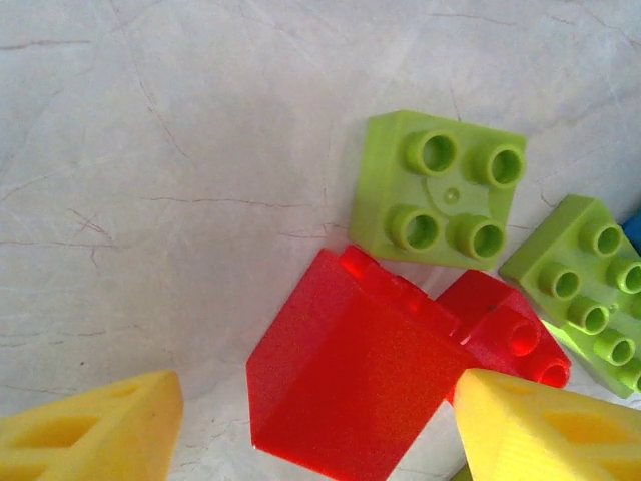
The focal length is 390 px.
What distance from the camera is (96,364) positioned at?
3.82 inches

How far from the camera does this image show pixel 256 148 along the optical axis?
0.307ft

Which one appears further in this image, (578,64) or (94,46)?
(578,64)

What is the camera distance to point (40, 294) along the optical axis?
91 millimetres

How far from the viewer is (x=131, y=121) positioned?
8.7 cm

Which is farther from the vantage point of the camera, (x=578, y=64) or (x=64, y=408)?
(x=578, y=64)

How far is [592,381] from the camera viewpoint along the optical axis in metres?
0.133

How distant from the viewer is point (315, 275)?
9.6 cm

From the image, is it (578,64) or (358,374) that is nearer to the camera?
(358,374)

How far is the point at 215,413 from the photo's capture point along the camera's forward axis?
107 millimetres

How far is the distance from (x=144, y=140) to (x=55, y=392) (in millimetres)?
66

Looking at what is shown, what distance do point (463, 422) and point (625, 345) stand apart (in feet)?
0.211

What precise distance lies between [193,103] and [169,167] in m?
0.016

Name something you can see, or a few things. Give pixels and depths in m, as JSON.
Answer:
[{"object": "red lego", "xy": [351, 386], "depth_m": 0.081}]

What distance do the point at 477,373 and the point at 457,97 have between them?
6.7cm

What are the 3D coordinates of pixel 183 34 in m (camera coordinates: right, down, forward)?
(-0.029, -0.045, 0.085)

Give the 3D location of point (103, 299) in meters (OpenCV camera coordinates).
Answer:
(-0.051, 0.014, 0.094)

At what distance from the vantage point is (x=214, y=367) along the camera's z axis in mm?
104
